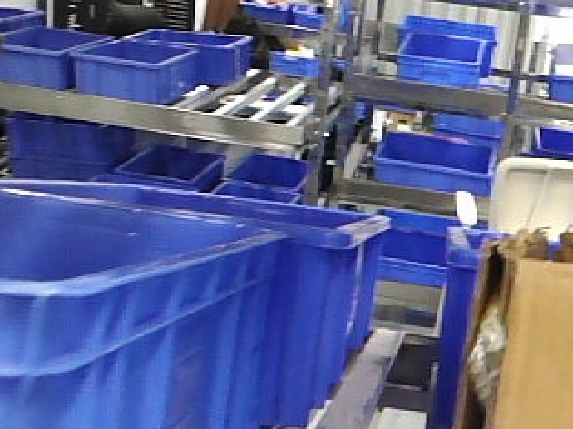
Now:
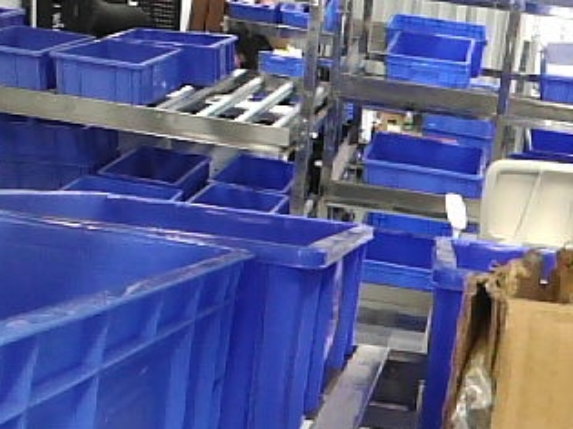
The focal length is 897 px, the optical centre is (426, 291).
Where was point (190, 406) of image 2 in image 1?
[234, 366]
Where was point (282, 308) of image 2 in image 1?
[312, 284]
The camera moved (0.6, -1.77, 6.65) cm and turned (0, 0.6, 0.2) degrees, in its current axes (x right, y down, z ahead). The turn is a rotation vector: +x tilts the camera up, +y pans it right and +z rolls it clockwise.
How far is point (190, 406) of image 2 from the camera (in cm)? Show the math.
In image 1: (234, 366)
Lens distortion: small
Without the rotation = (234, 366) rotated by (0, -0.6, -0.2) degrees = (224, 367)
Disparity in y = 367 - 406 = -39 px
Pixels from centre = 367 - 291 = 76 px
Depth = (focal length · move down - pixels from centre · move ahead) / disparity = (897 · (-1.77) - 76 · 6.65) / (-39) = (-1587.69 - 505.4) / (-39) = -2093.09 / (-39) = 53.7 cm
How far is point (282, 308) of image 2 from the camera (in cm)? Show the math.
In image 1: (312, 284)
Lens distortion: small
Without the rotation = (312, 284) rotated by (0, -0.6, -0.2) degrees = (302, 284)
Disparity in y = 284 - 308 = -24 px
Pixels from centre = 284 - 291 = -7 px
Depth = (focal length · move down - pixels from centre · move ahead) / disparity = (897 · (-1.77) - (-7) · 6.65) / (-24) = (-1587.69 - (-46.55)) / (-24) = -1541.14 / (-24) = 64.2 cm
